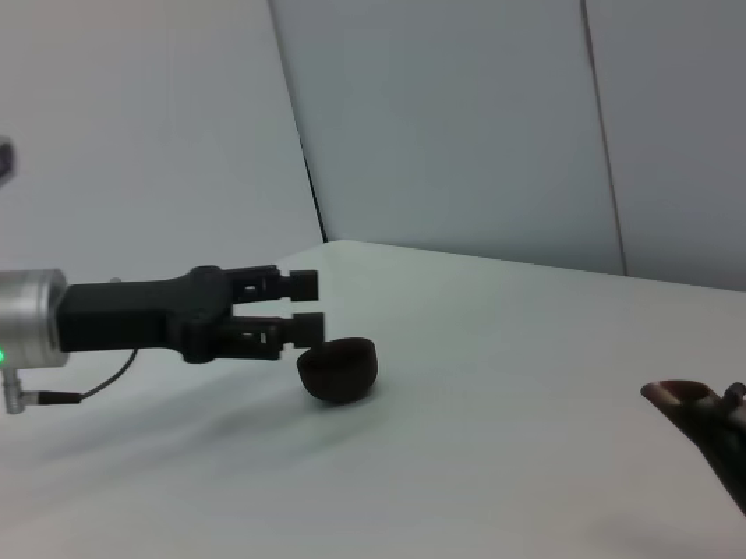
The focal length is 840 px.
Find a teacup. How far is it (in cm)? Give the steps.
Location: (338, 371)
Edges: (303, 381), (376, 363)
Size in the image = sqrt((376 - 303)^2 + (381 - 363)^2) = 75 px
Actual size: about 4.7 cm
Depth = focal length * actual size / size in the image = 840 * 4.7 / 75 = 52.6 cm
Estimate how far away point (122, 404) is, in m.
0.619
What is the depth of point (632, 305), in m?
0.570
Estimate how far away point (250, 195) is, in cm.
92.5
